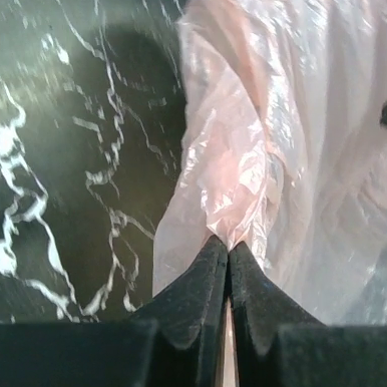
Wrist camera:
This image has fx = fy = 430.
> Given 0.1 m, is the bag near (x=299, y=115) nearer the camera than that? Write 1 for yes and 0 for no.
0
> what depth is the point at (x=50, y=261) at
Give it in m.
0.288 m
> Find the depth of the point at (x=132, y=203). Give it in m.
0.308 m
> How far does the camera sit from the point at (x=54, y=249) (m)?
0.288 m
> What margin of depth does the point at (x=45, y=71) have over the point at (x=309, y=19) (m)?
0.099 m
